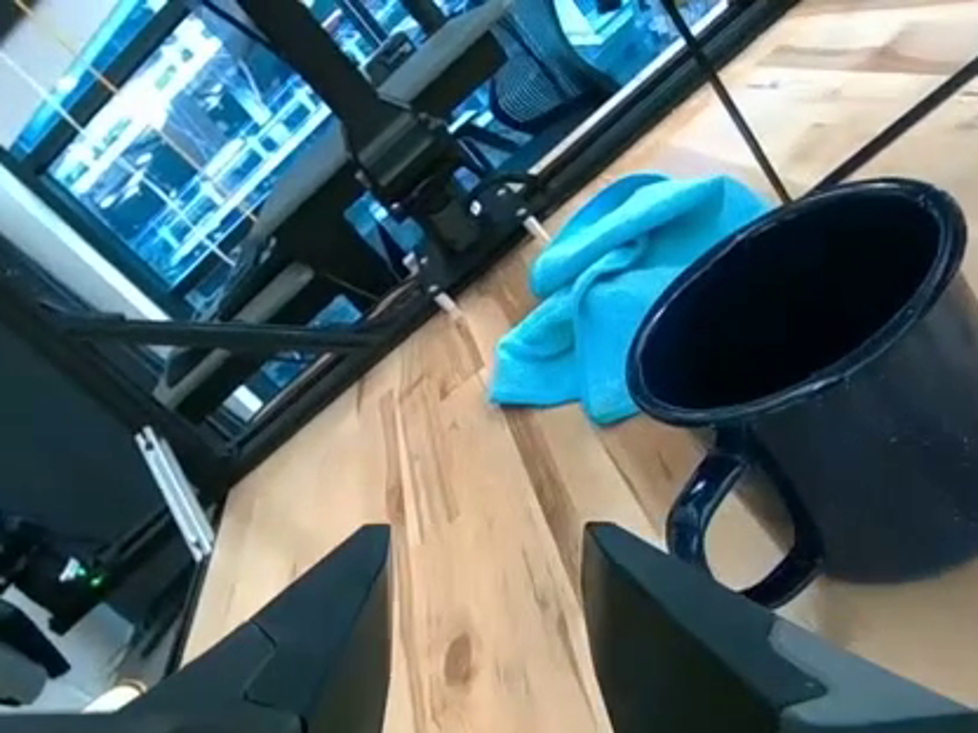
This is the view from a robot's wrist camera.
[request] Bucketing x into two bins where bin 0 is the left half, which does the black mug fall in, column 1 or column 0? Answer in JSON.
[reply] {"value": "column 1"}
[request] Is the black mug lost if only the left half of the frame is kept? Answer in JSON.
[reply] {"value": "yes"}
